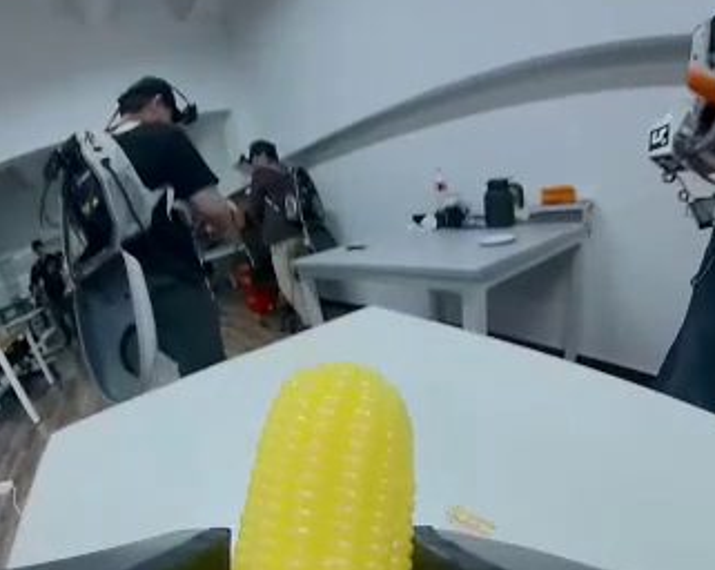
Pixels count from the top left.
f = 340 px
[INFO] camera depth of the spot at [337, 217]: 2785 mm.
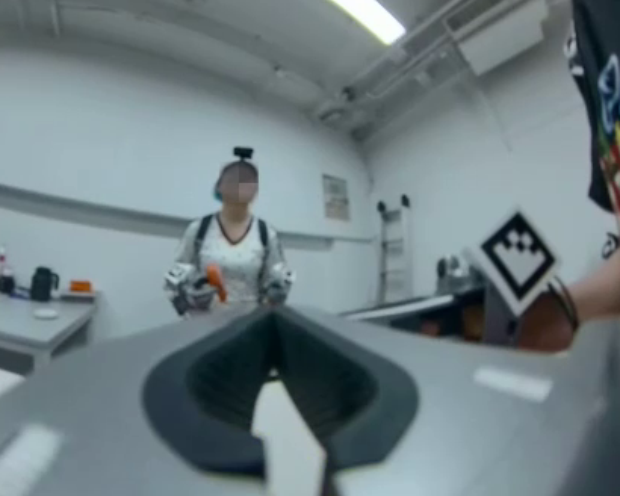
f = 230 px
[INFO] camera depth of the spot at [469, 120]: 2089 mm.
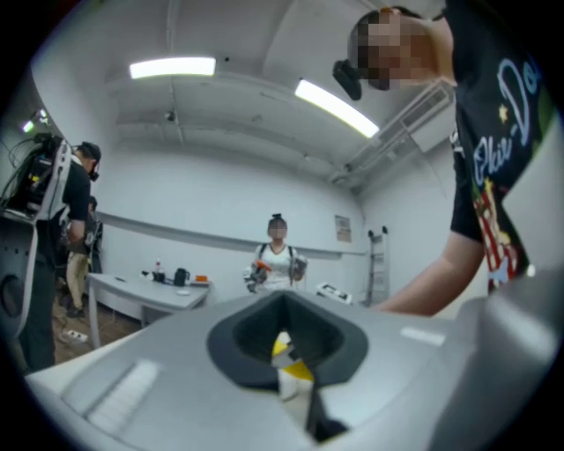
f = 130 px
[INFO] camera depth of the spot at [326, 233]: 2430 mm.
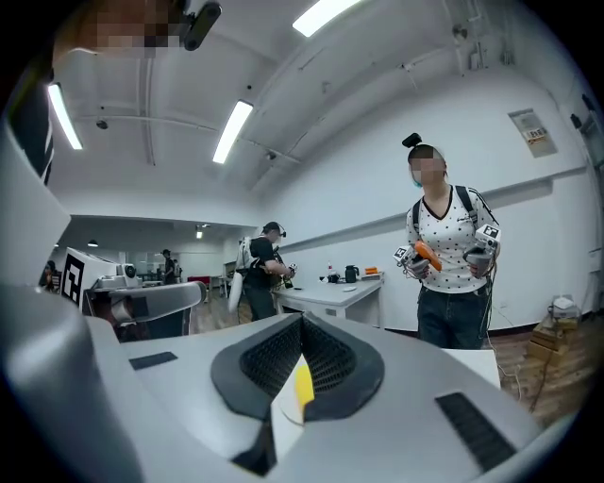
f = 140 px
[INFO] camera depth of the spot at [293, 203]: 2793 mm.
